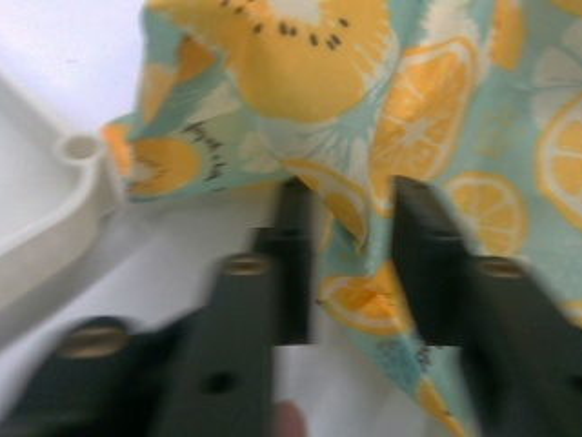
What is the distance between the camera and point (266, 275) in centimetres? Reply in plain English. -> 7.6 cm or so.
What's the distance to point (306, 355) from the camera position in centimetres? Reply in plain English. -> Depth: 17.5 cm.
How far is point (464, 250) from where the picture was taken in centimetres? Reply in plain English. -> 8.0 cm from the camera.
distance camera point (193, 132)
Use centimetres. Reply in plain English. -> Approximately 14.5 cm.
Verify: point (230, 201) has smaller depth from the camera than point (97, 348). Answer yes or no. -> no
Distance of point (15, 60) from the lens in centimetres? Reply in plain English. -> The camera is 22.8 cm from point (15, 60).
